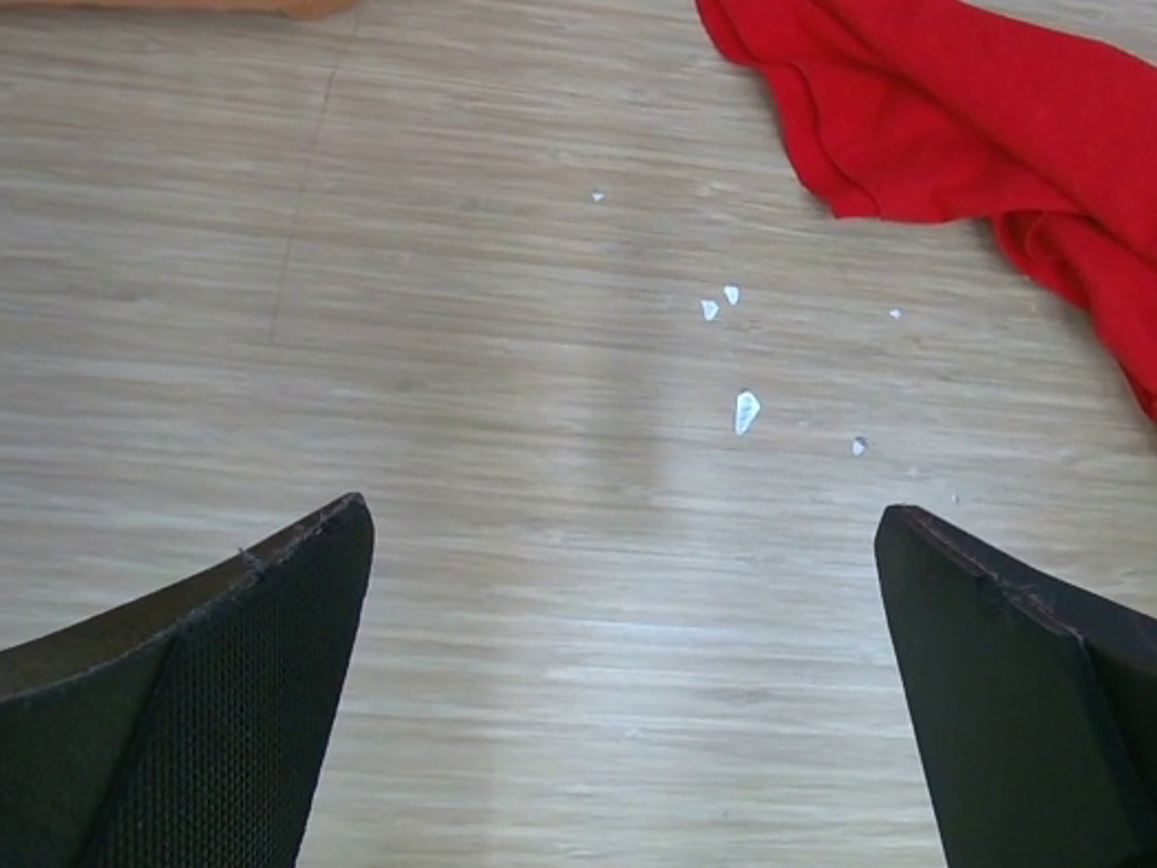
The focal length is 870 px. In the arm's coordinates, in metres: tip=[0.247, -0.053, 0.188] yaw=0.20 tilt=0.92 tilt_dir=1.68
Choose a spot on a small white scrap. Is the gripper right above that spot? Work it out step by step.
Small white scrap: at (749, 405)
Going straight down, the gripper lands at: (583, 483)
Error right in the image ~ 0.063 m
Error up in the image ~ 0.029 m
Image right, in the arm's axes = (cos(yaw), sin(yaw)) = (cos(0.20), sin(0.20)) = (0.980, 0.199)
Image up, in the arm's axes = (-sin(yaw), cos(yaw)) = (-0.199, 0.980)
Move = error right * image right + error up * image up = 0.063 * (0.980, 0.199) + 0.029 * (-0.199, 0.980) = (0.056, 0.041) m
Target = tip + move = (0.247, -0.053) + (0.056, 0.041) = (0.303, -0.012) m
Length of the move = sqrt(0.056**2 + 0.041**2) = 0.069 m
Lined up (within 0.02 m)? 0.069 >= 0.02, so no
